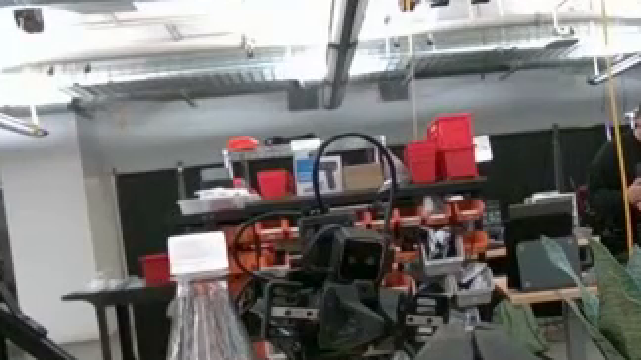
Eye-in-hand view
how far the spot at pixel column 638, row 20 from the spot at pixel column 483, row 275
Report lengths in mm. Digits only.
3092
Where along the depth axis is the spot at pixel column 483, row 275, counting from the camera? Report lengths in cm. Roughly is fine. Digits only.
230
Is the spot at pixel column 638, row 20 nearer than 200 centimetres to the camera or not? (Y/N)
N
